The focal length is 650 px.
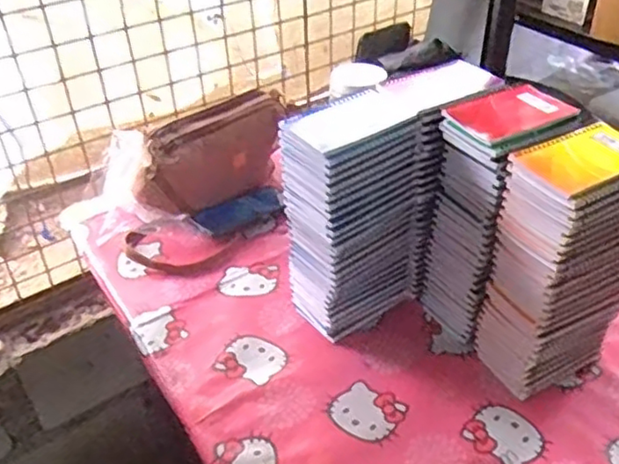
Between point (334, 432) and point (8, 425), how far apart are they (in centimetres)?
68.9

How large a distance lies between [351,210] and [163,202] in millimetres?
393

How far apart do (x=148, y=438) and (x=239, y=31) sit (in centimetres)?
81.7

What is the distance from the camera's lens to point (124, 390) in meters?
1.249

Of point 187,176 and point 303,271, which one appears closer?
point 303,271

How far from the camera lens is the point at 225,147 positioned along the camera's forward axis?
3.263ft

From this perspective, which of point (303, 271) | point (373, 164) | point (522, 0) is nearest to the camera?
point (373, 164)

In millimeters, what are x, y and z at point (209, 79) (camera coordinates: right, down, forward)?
(-174, -267, 1146)

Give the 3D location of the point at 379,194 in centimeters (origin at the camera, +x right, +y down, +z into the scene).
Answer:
(8.0, -4.3, 73.8)

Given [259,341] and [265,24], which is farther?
[265,24]

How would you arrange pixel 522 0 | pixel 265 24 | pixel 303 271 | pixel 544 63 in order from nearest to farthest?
1. pixel 303 271
2. pixel 265 24
3. pixel 522 0
4. pixel 544 63

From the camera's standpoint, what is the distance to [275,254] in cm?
96.0

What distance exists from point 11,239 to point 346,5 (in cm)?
134.0

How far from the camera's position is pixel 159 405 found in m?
1.308

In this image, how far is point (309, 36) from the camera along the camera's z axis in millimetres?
1213

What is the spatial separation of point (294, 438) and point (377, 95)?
41.2 centimetres

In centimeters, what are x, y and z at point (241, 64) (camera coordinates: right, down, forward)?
(-12.1, -29.8, 116.2)

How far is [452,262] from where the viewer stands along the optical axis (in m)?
0.799

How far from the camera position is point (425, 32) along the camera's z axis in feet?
4.377

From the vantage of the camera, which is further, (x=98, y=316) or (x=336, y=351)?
(x=98, y=316)

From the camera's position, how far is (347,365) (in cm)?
79.3

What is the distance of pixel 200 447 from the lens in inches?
28.30

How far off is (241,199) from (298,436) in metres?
0.440
